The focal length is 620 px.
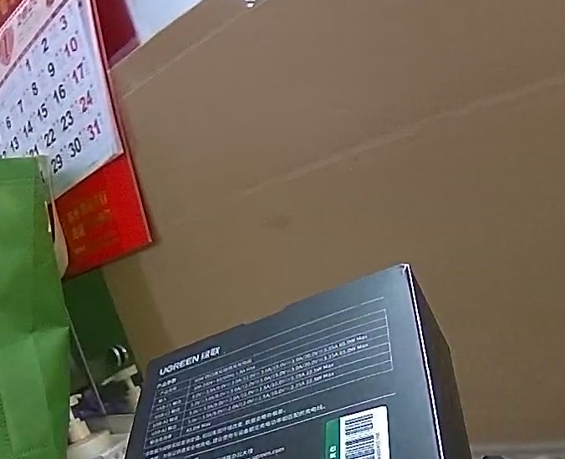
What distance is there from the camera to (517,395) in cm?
40.9

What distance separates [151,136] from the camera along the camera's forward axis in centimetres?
57.6

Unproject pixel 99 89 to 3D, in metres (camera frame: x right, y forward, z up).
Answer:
(-0.182, 0.597, 0.142)

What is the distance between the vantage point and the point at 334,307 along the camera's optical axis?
0.538 ft

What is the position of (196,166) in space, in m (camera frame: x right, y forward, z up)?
(-0.075, 0.549, 0.056)

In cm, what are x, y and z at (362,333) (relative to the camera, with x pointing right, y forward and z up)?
(2.0, 15.2, -2.5)

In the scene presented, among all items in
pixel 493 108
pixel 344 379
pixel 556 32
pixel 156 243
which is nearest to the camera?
pixel 344 379

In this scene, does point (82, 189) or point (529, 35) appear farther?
point (82, 189)

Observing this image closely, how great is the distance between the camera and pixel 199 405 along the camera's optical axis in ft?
0.530

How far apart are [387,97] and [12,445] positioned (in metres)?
0.479

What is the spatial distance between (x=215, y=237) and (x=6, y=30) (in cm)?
43.2

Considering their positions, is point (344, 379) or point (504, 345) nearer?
point (344, 379)

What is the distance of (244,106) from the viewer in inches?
19.73

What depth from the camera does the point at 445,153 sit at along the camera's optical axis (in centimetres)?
40.5

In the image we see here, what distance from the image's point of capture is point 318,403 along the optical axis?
0.141 m

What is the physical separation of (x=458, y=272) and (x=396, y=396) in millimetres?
302

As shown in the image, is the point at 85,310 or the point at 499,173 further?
the point at 85,310

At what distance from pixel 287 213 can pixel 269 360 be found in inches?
13.38

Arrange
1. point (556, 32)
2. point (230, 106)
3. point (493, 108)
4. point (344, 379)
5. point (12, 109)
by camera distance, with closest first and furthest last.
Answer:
1. point (344, 379)
2. point (556, 32)
3. point (493, 108)
4. point (230, 106)
5. point (12, 109)

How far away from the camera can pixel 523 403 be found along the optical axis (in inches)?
16.02

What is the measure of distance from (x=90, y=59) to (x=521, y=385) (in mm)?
499

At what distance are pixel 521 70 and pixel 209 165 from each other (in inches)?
10.96

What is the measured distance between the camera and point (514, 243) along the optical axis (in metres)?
0.388
